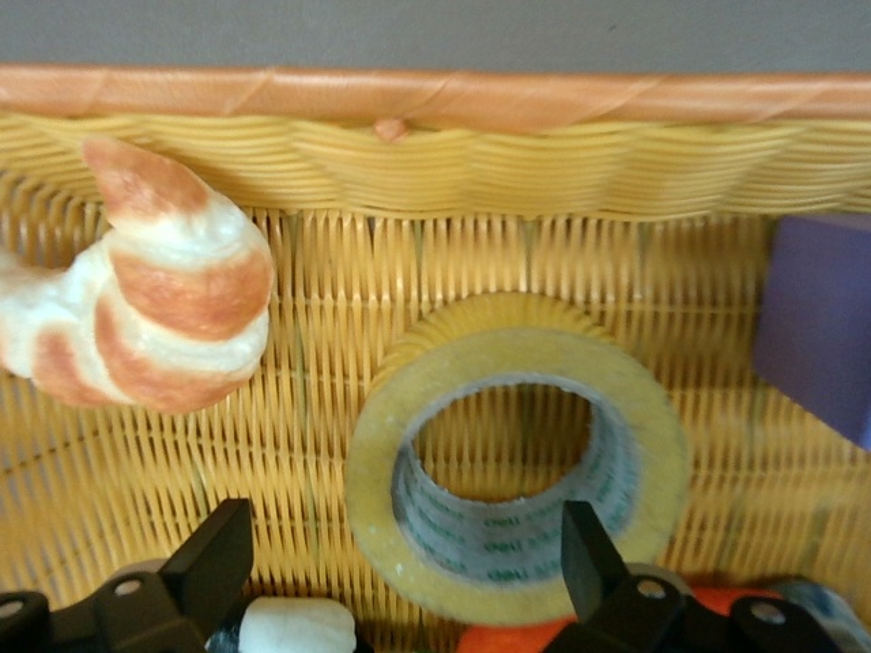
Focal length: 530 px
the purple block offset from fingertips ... 13.1 centimetres right, 5.6 centimetres up, 1.1 centimetres forward
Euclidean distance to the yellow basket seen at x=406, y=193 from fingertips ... 11.0 centimetres
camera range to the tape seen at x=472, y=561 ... 19.6 centimetres
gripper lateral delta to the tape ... 2.3 centimetres right
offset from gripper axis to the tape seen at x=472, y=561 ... 2.3 centimetres right, 2.6 centimetres down
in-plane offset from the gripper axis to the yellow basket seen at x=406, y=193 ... 0.1 centimetres left, 10.7 centimetres up
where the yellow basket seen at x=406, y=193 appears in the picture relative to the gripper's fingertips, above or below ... above
